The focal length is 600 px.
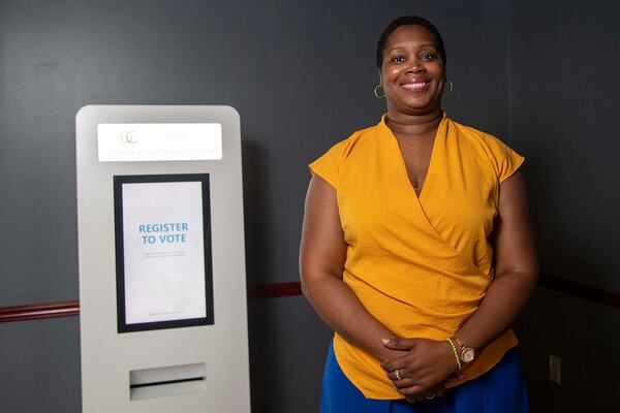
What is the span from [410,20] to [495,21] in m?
1.40

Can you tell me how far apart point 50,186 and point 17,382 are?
75 cm

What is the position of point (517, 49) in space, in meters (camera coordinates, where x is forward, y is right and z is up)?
(2.67, 0.92, 0.70)

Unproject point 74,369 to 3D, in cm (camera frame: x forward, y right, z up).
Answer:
(233, -91, -63)

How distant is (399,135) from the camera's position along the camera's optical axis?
1.53 meters

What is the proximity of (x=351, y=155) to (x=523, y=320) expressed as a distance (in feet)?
5.28

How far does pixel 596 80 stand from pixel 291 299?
1.45 m

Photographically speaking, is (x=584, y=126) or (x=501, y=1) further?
(x=501, y=1)

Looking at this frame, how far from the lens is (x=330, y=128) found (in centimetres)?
256

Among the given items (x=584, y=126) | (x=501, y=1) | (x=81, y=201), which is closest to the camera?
(x=81, y=201)

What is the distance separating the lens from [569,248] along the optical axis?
7.77 feet

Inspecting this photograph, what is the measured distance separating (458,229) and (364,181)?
9.5 inches

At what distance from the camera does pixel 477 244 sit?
1.39 meters

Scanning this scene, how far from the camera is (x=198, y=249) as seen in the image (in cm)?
191

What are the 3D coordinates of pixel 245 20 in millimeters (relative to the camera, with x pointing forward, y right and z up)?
(2434, -262, 756)

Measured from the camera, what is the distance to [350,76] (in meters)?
2.58

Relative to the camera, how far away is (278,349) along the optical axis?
256 cm

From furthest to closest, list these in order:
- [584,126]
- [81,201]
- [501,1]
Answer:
[501,1]
[584,126]
[81,201]

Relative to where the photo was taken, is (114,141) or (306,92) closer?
(114,141)

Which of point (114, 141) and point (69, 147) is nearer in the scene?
point (114, 141)

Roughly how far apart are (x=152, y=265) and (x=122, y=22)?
102cm

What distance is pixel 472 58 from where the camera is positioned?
2.72 metres

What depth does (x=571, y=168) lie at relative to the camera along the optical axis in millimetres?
2309
